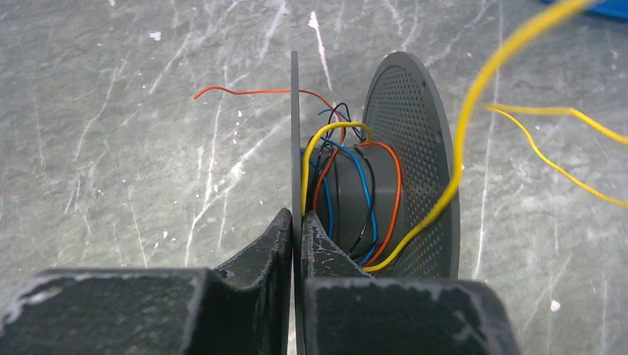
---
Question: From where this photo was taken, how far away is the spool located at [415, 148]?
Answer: ~16.3 cm

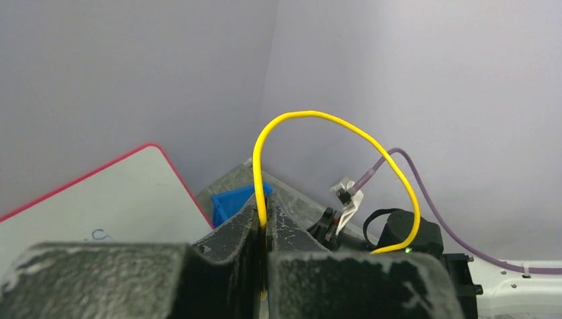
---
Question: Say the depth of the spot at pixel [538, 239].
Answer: ~63.7 cm

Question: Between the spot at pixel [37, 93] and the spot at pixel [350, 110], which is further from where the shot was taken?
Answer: the spot at pixel [350, 110]

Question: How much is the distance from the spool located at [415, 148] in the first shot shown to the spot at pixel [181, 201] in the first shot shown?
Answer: ~24.9 cm

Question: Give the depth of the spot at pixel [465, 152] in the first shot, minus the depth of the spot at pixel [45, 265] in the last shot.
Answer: 30.2 cm

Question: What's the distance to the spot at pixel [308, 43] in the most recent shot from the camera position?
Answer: ~72.4 cm

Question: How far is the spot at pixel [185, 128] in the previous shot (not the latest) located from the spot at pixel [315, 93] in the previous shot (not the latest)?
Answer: ~14.4 cm

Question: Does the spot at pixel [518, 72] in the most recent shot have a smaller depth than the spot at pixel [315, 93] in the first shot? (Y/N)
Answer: N

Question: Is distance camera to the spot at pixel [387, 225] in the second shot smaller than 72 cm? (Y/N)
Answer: Y

